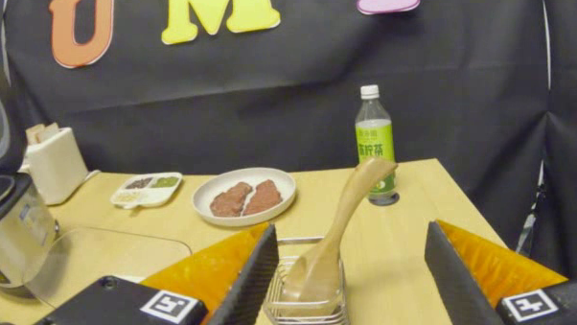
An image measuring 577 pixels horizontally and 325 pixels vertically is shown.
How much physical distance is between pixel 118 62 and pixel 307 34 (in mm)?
565

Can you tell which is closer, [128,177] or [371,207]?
[371,207]

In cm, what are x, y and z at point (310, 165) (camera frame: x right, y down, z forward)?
(5.9, 1.0, 84.6)

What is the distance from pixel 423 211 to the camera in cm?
45.7

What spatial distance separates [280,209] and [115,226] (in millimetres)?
339

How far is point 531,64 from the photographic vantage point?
0.588 metres

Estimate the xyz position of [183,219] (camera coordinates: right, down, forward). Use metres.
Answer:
(-0.201, 0.126, 0.551)

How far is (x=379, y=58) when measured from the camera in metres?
0.701

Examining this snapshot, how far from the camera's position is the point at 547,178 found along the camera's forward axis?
2.247 ft

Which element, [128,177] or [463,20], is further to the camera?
[128,177]

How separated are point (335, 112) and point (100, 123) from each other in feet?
2.308

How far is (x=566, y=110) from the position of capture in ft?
1.804

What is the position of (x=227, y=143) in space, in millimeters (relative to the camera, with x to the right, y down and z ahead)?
(-173, -56, 853)

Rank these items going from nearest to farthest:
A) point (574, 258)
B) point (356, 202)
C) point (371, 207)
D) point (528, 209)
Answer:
point (356, 202)
point (371, 207)
point (574, 258)
point (528, 209)

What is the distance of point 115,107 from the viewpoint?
2.599ft

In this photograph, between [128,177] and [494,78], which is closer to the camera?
[494,78]

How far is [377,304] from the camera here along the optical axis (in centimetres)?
30.6

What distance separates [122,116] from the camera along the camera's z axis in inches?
31.66

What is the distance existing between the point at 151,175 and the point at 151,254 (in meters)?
0.342

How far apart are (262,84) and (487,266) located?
2.472 ft

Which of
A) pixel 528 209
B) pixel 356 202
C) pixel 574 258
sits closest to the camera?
pixel 356 202

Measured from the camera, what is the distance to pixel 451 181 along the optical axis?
51.8cm

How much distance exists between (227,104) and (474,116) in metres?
0.670
